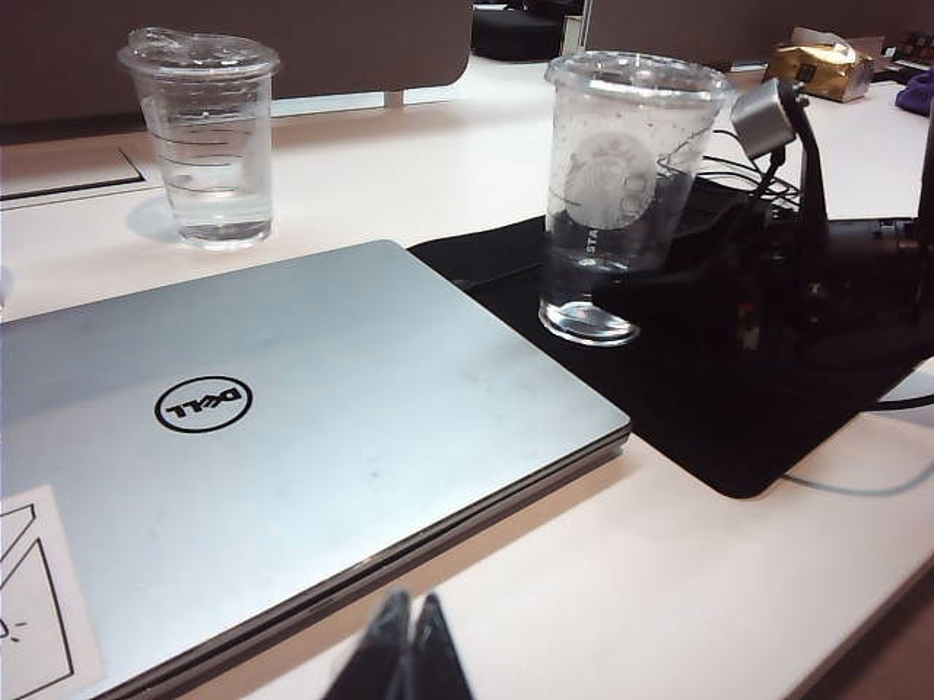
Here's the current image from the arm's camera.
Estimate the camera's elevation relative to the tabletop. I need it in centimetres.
The camera is at 21.8 centimetres.

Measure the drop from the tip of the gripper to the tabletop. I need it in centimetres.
The drop is 13.3 centimetres.

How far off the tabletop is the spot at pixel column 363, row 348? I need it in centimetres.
It's 2.0 centimetres up.

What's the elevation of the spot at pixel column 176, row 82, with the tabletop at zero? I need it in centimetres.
Its height is 11.4 centimetres.

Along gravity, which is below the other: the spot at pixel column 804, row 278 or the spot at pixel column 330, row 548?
The spot at pixel column 330, row 548 is lower.

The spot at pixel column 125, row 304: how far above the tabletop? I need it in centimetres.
It's 2.1 centimetres up.

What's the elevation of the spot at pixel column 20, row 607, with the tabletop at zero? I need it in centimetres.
Its height is 2.1 centimetres.

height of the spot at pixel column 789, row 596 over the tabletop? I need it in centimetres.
It's 0.0 centimetres up.

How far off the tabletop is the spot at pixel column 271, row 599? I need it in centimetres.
It's 2.0 centimetres up.

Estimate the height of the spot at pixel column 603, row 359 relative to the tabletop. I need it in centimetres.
Its height is 0.0 centimetres.

